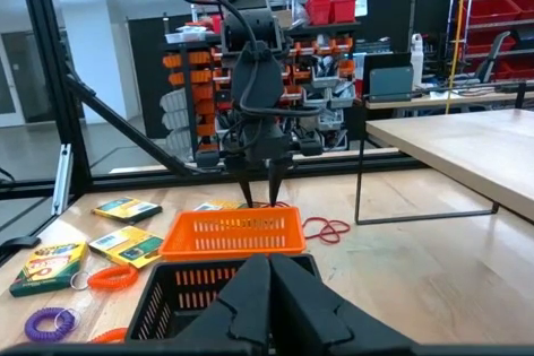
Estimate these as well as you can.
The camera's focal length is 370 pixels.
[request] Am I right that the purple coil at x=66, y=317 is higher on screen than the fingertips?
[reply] No
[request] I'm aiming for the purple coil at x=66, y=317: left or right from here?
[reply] Left
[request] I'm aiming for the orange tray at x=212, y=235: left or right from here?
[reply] Left
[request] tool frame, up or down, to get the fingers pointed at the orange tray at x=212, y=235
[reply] Down
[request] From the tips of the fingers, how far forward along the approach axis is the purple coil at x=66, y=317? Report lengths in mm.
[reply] About 218mm
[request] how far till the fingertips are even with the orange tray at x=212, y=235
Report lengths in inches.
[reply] About 13.2in
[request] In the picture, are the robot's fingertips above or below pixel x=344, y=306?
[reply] Above
